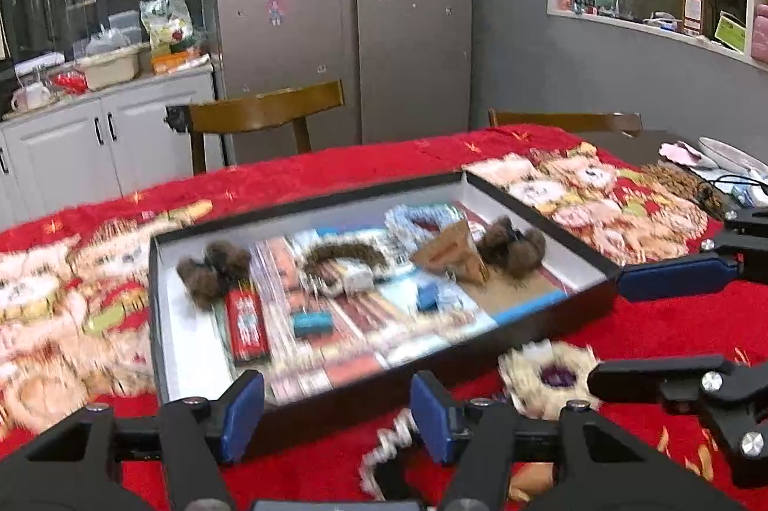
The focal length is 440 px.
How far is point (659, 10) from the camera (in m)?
0.822
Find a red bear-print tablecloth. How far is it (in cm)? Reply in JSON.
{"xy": [46, 291], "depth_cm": 35.7}
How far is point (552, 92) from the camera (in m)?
1.238
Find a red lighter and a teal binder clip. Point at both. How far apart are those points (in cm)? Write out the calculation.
Red lighter: at (247, 323), depth ≈ 28.6 cm
Teal binder clip: at (313, 323), depth ≈ 28.8 cm
Offset across the image ≈ 4.4 cm
Depth offset = 28.8 - 28.6 = 0.2 cm
Distance = sqrt(offset across the image^2 + depth offset^2) = sqrt(4.4^2 + 0.2^2) = 4.4 cm
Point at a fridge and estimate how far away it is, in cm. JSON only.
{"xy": [339, 16], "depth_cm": 123.9}
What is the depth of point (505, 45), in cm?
134.6
